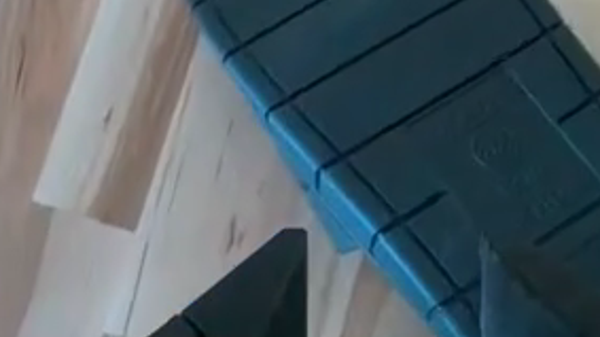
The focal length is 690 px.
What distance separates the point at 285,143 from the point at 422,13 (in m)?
0.061

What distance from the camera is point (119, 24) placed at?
28.5 cm

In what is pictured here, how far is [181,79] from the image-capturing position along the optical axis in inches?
11.03

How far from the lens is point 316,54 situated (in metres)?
0.218

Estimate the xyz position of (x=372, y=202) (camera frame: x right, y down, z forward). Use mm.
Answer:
(21, 10, 199)

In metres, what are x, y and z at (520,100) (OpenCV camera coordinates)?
(0.068, -0.021, 0.206)

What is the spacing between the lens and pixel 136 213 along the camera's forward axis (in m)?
0.276

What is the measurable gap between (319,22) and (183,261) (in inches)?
4.34

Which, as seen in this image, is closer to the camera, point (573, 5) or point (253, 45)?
point (253, 45)

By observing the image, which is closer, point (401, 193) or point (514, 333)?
point (514, 333)

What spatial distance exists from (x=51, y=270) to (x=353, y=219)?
0.136 metres

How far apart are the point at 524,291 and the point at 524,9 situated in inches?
6.07

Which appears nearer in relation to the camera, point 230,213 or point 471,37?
point 471,37

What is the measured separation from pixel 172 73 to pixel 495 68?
133mm

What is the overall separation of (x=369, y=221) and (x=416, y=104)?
4.0cm

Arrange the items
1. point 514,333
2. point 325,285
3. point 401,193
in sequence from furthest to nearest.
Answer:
point 325,285 → point 401,193 → point 514,333

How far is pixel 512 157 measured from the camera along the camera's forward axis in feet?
0.657

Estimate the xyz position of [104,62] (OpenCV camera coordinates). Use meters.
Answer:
(-0.079, -0.043, 0.283)

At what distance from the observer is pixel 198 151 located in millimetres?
276

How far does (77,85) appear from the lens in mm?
283

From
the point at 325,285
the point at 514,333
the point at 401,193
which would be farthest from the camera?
the point at 325,285

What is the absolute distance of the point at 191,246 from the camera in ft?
0.893

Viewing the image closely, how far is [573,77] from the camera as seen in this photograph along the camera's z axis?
20.6 centimetres
